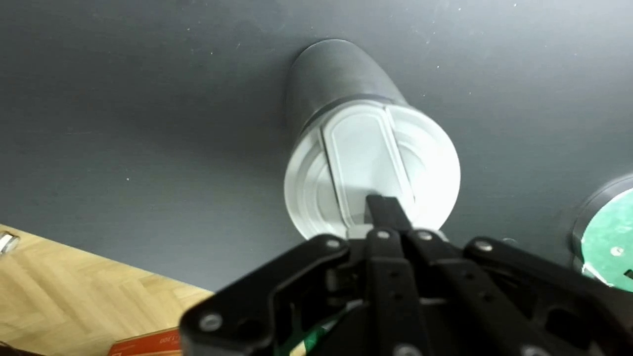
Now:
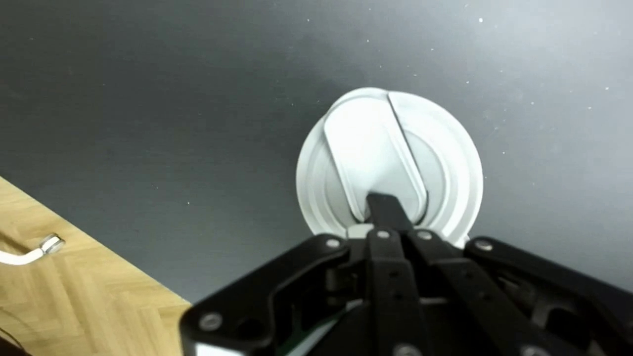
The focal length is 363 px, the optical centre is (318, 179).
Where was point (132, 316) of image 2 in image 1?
[115, 292]
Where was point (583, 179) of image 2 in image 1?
[514, 79]
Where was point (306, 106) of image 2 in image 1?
[226, 52]
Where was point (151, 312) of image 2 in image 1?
[133, 284]
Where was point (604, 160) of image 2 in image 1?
[531, 56]
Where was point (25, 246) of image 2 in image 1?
out of view
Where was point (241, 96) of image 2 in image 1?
[151, 53]
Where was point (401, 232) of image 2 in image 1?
on the gripper
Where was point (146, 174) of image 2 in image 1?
[71, 158]
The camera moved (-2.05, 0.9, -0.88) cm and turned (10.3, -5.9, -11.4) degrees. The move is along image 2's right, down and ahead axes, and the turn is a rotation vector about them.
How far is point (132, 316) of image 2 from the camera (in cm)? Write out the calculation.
In image 1: (115, 292)
Lens distortion: small
Corrected for the turn = (115, 292) rotated by (-10.3, 5.9, 11.4) degrees = (126, 319)
Parallax in x = 126 - 132 = -6 px, too small to triangulate
Depth ≈ 144.9 cm
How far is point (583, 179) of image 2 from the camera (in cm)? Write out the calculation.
In image 1: (514, 79)
Lens distortion: small
Corrected for the turn = (514, 79) rotated by (-10.3, 5.9, 11.4) degrees = (570, 188)
Parallax in x = 570 - 583 = -13 px
Pixels from centre = 570 - 318 = 252 px
Depth = (focal length * move right - pixels from centre * move ahead) / parallax = (363 * (-2.05) - 252 * (-0.88)) / (-13) = (-744.15 - (-221.76)) / (-13) = -522.39 / (-13) = 40.2 cm
